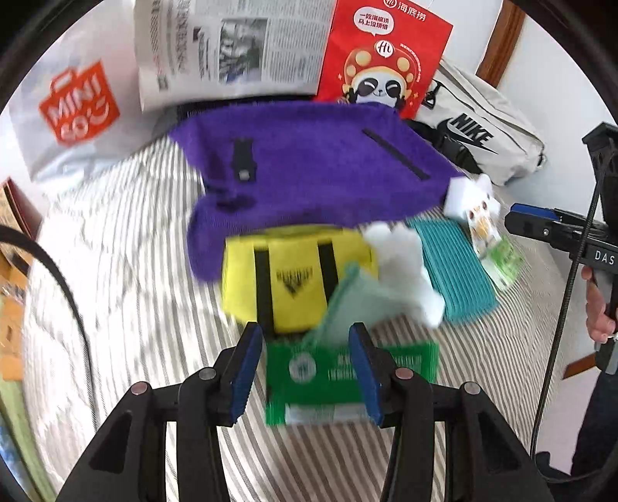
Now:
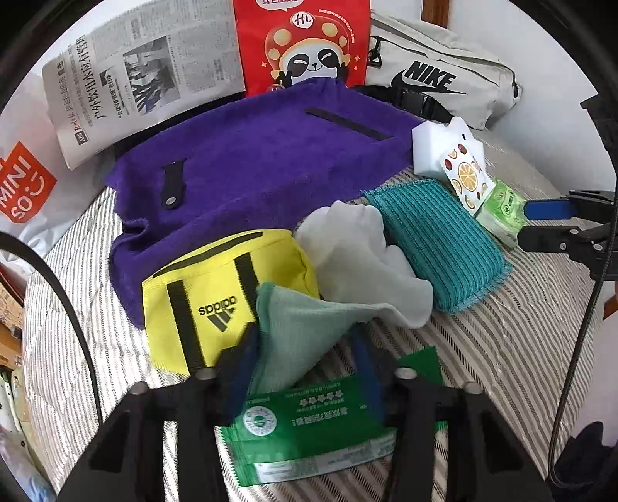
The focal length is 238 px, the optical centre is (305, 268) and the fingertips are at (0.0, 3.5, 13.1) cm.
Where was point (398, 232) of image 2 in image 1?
[426, 255]
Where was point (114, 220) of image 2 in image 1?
[173, 173]
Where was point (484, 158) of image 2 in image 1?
[498, 217]
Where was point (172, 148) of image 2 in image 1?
[242, 126]
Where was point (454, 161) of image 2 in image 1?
[476, 213]
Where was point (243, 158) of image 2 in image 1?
[310, 158]
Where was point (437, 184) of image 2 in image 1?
[458, 227]
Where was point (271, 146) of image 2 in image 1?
[334, 154]
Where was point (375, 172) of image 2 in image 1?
[417, 205]
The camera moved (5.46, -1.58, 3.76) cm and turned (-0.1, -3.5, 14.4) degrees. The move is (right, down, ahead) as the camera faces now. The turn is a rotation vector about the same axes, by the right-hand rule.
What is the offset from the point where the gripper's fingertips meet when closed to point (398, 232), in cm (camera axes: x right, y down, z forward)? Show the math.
In image 1: (426, 255)
Lens distortion: too large to triangulate
Depth ≈ 15.8 cm
Right of the camera ≈ 6.6 cm
Down from the camera ≈ -2.6 cm
Offset = (right, down, depth) − fingertips = (6.6, -2.6, 15.8) − (0.0, 3.5, 13.1) = (6.6, -6.1, 2.7) cm
Would the fingertips close on that exact spot? no
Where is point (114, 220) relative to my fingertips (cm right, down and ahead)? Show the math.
In image 1: (173, 173)
Lens distortion: too large to triangulate
Depth ≈ 20.1 cm
Right of the camera ≈ -21.7 cm
Down from the camera ≈ -5.5 cm
Offset = (right, down, depth) − fingertips = (-21.7, -5.5, 20.1) − (0.0, 3.5, 13.1) = (-21.7, -9.0, 7.0) cm
Would the fingertips close on that exact spot? no
